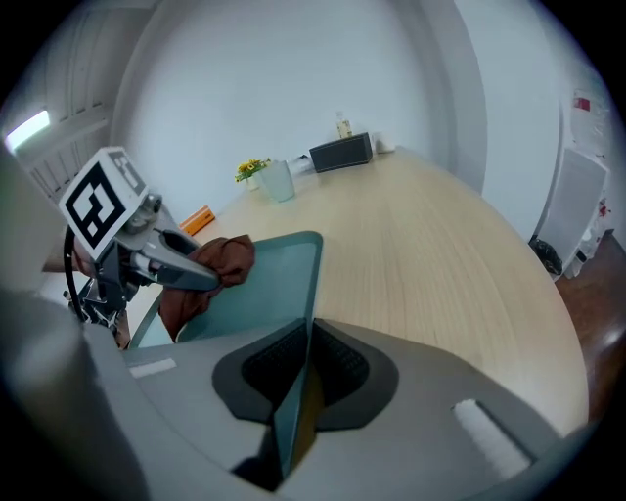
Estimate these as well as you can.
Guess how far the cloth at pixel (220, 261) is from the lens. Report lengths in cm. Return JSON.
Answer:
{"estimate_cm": 16.8}
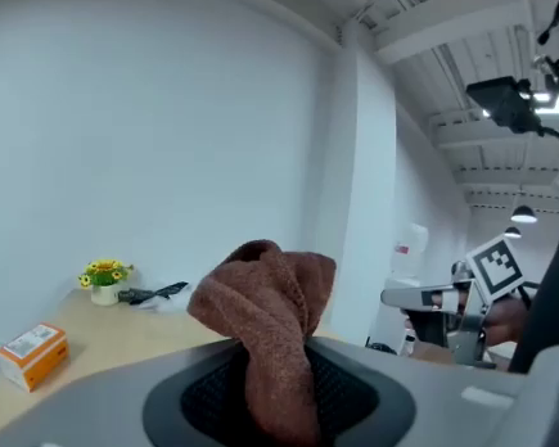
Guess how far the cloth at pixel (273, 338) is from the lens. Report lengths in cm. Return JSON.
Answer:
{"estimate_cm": 8.5}
